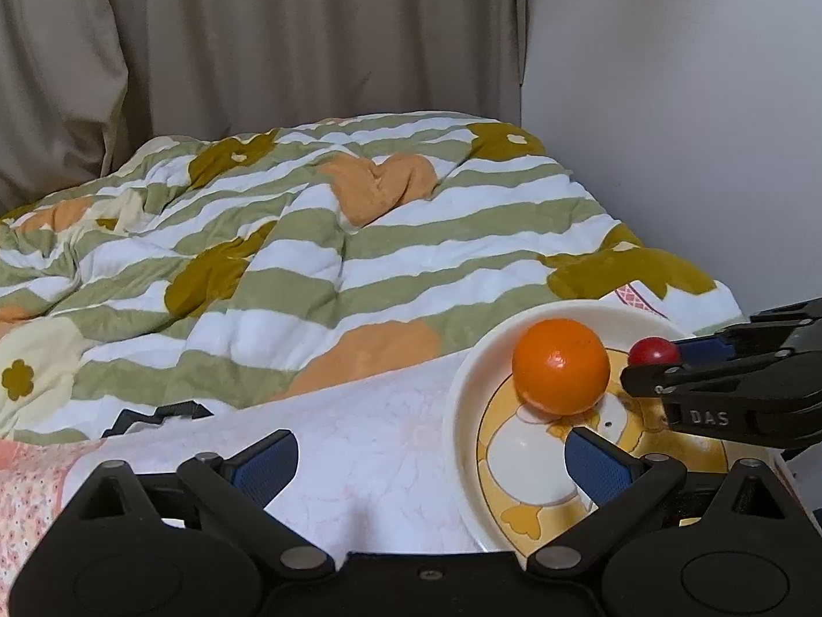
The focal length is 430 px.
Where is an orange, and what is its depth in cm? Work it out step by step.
Pixel: (559, 359)
Edge pixels: (539, 409), (582, 324)
Apparent size = √((582 - 539)² + (409 - 324)²) = 95 px
True size ≈ 5.4 cm
Distance from the camera = focal length × true size / apparent size = 430 × 5.4 / 95 = 24.4 cm
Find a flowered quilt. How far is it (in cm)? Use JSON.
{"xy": [257, 268], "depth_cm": 54.7}
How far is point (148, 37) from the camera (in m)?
0.728
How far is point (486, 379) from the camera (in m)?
0.245
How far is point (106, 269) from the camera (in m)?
0.603
